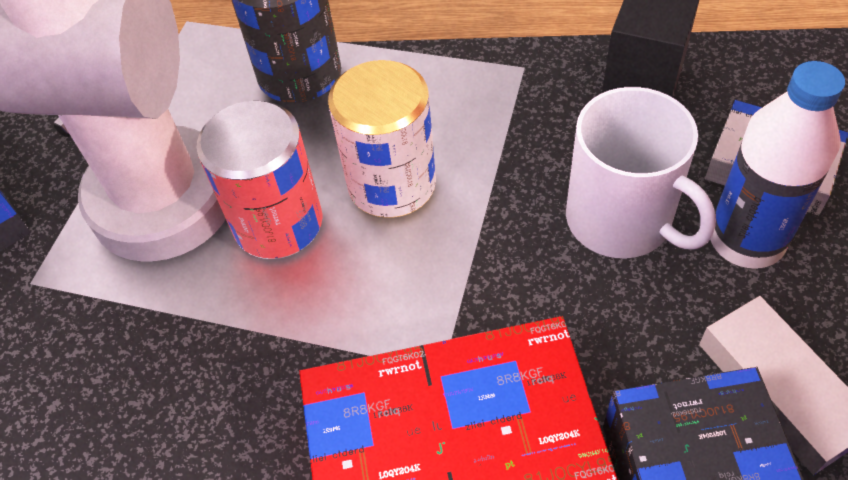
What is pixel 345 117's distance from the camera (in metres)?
0.61

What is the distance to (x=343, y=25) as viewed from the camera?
182.6 cm

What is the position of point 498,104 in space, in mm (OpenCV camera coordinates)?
(66, -120, 751)

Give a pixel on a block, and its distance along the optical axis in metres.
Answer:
[786,379], 0.563 metres

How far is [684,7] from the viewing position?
27.17 inches

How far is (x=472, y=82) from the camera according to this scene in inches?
30.26

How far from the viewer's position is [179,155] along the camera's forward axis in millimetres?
653

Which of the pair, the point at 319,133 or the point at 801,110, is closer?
the point at 801,110

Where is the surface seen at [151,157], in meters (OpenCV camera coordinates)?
(-0.201, -0.061, 0.623)

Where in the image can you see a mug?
(628, 199)

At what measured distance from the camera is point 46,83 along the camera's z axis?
53.5cm

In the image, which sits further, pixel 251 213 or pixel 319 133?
pixel 319 133

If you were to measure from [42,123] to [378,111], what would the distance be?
360 mm

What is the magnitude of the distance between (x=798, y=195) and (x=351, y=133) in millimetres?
309

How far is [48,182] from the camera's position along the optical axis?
2.412ft

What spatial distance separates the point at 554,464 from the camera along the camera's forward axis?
20.04 inches

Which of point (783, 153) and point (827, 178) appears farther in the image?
point (827, 178)

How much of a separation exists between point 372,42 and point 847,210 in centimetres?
44.0

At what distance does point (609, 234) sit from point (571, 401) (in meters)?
0.15
